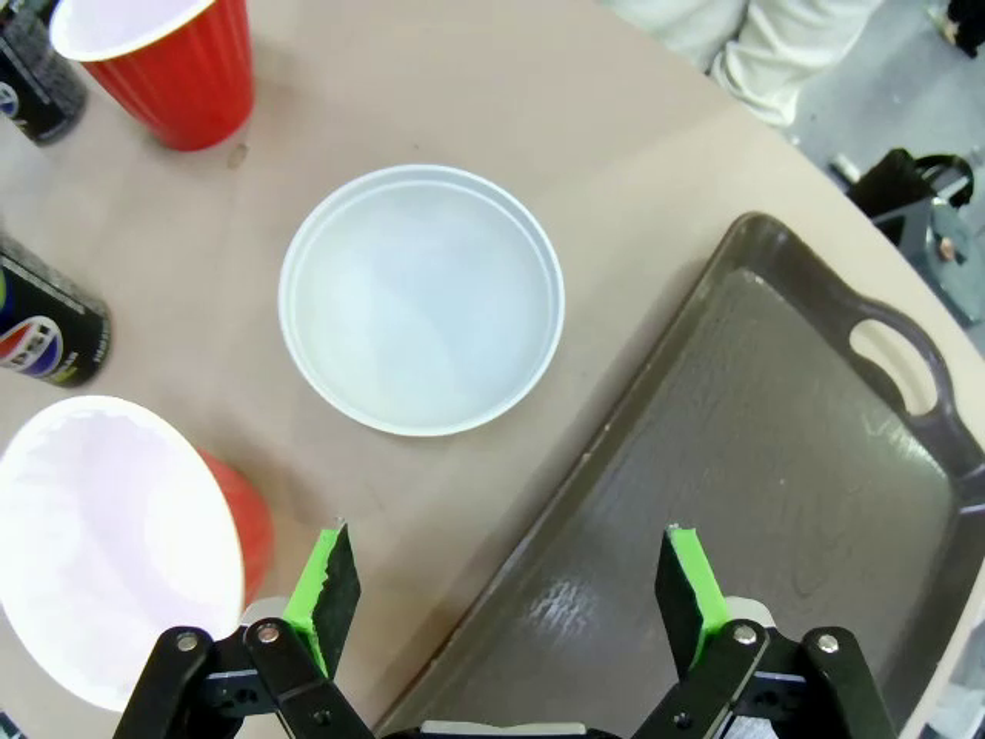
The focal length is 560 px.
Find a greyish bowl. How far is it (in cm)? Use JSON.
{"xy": [420, 300], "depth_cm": 26.0}
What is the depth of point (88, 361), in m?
0.22
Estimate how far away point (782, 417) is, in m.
0.28
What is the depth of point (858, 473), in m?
0.28
